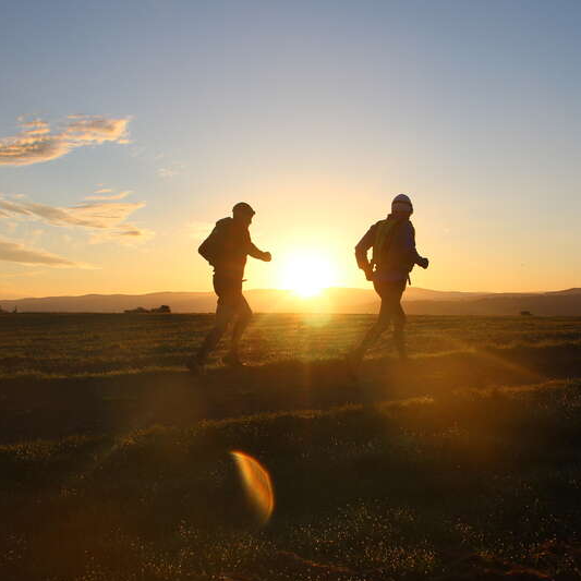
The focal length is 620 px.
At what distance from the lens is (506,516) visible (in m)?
4.30

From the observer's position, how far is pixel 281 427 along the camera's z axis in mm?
6863

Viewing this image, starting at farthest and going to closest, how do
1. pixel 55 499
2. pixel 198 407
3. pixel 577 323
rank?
pixel 577 323 → pixel 198 407 → pixel 55 499

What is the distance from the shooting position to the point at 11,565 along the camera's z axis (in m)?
4.03

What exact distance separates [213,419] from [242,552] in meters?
3.80

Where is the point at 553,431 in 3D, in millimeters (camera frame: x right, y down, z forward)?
(2838, 1521, 6535)

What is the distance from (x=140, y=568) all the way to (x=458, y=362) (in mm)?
8960

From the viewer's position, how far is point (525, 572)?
11.1ft

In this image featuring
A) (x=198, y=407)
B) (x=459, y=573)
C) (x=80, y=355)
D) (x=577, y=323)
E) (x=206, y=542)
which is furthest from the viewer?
(x=577, y=323)

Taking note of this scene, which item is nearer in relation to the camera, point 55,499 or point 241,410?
point 55,499

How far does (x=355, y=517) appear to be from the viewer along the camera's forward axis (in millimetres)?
4450

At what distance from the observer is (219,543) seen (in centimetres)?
417

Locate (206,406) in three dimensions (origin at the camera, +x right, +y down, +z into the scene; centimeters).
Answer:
(-115, 159, 850)

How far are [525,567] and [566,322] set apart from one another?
87.4 ft

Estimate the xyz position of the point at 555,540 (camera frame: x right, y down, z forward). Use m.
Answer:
(1.68, 1.58, 3.82)

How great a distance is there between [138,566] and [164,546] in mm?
278

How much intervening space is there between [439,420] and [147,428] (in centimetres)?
335

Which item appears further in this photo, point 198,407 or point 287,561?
point 198,407

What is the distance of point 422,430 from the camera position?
664 cm

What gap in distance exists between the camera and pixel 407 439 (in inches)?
244

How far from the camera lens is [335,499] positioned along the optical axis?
4.95m

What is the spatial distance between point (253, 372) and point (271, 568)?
22.8 feet
